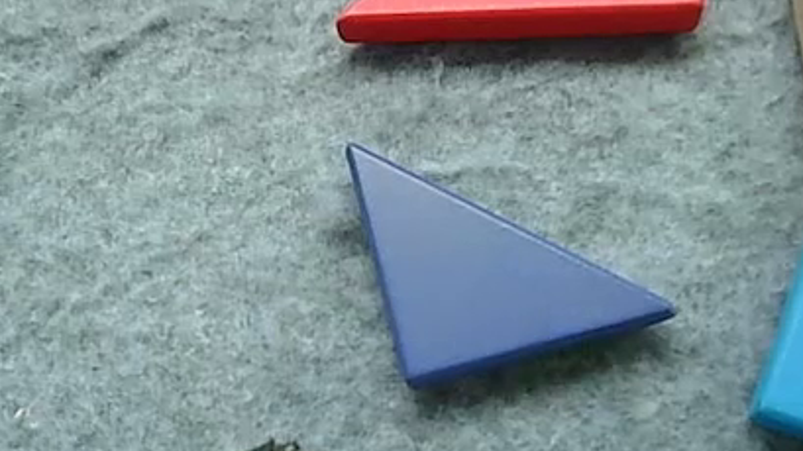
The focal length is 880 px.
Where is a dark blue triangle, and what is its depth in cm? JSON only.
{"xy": [480, 295], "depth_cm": 15.3}
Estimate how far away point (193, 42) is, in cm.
19.0
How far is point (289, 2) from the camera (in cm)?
18.7
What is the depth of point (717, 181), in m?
0.160
